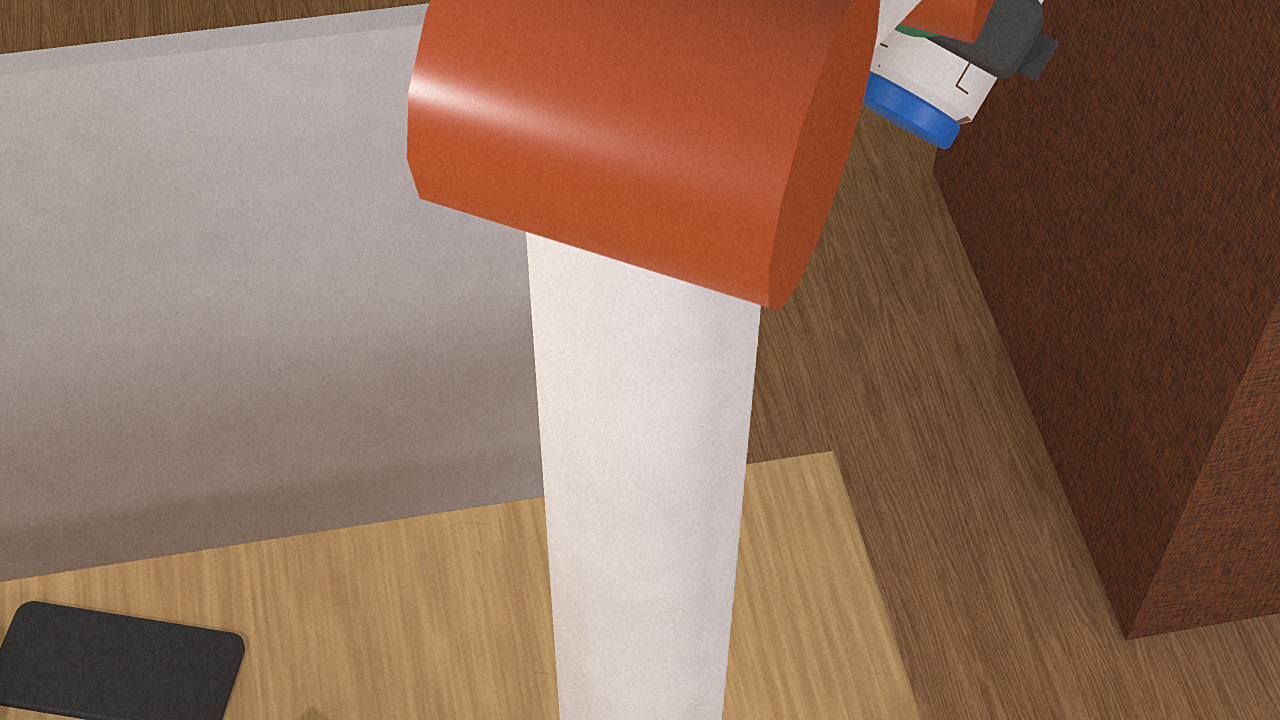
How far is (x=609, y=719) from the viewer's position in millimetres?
675

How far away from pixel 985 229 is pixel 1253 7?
729 mm

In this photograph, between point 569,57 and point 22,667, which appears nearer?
point 569,57

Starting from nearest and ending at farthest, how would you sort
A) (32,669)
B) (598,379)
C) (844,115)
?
1. (844,115)
2. (598,379)
3. (32,669)

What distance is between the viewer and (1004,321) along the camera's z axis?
222.8 centimetres

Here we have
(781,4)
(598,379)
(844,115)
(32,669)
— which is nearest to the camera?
(781,4)

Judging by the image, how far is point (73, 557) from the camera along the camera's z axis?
1.676 m

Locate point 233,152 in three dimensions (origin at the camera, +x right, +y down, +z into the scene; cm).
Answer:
(-28.4, -14.5, 133.9)

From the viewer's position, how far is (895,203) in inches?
93.77

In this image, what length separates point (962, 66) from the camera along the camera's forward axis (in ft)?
3.264

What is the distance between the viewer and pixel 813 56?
0.410 metres

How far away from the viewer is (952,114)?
1.008 meters

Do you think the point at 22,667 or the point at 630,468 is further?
the point at 22,667

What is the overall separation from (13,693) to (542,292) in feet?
2.582

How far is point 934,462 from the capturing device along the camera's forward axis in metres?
2.140

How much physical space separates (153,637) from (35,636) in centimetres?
7.3

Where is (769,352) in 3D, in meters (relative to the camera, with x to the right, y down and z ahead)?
(0.151, -0.009, 2.231)

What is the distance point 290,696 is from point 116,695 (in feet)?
0.341

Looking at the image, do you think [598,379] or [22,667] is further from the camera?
[22,667]

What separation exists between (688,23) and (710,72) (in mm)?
13

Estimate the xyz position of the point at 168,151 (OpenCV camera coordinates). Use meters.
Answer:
(-0.326, -0.144, 1.325)

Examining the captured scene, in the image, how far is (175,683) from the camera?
1168mm

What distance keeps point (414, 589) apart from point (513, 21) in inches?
33.02
